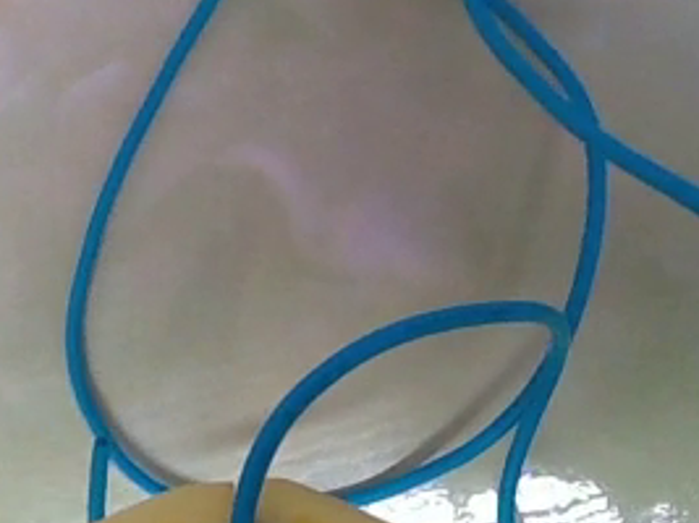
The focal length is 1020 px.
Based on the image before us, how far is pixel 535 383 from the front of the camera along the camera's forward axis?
12.5 centimetres

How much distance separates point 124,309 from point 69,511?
0.029 meters

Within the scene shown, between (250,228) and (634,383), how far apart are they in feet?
0.157

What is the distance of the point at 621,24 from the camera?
115 millimetres

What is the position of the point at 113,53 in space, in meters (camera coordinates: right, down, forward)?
(-0.029, -0.025, 0.120)

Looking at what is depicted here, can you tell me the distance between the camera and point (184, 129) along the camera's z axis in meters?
0.122

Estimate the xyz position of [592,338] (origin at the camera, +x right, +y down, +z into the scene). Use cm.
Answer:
(2.8, 0.9, 12.4)

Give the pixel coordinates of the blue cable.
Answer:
(598, 226)

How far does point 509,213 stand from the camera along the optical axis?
12.1cm

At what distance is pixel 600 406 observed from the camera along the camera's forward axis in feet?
0.412

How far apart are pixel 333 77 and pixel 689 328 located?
49 mm

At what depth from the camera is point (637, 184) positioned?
119 mm

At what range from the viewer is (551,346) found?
0.124m

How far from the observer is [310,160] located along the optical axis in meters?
0.122

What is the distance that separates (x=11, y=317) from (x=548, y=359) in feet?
0.219
